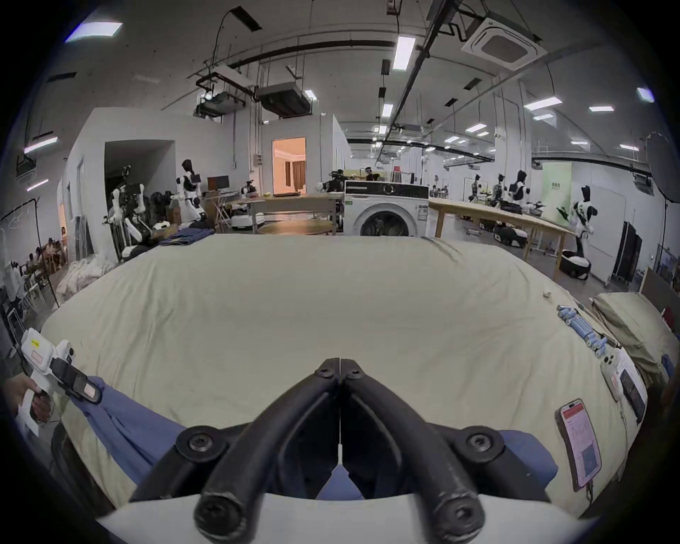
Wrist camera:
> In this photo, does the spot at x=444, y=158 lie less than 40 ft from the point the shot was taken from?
Yes
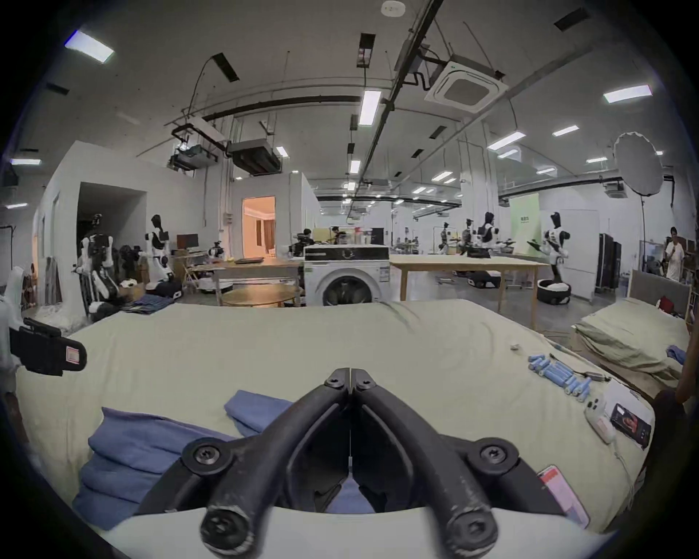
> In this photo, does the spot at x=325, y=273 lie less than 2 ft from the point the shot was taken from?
No
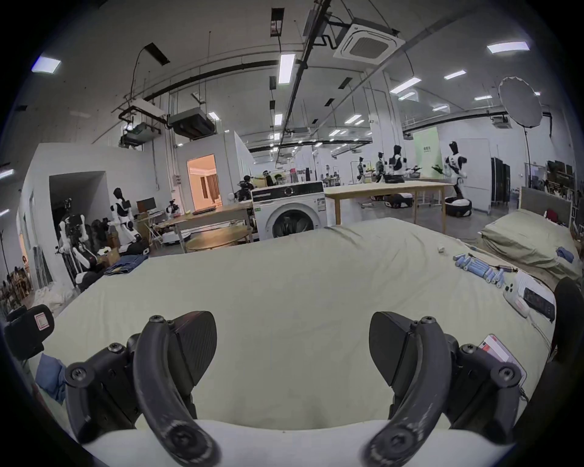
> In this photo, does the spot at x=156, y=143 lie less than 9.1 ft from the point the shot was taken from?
No
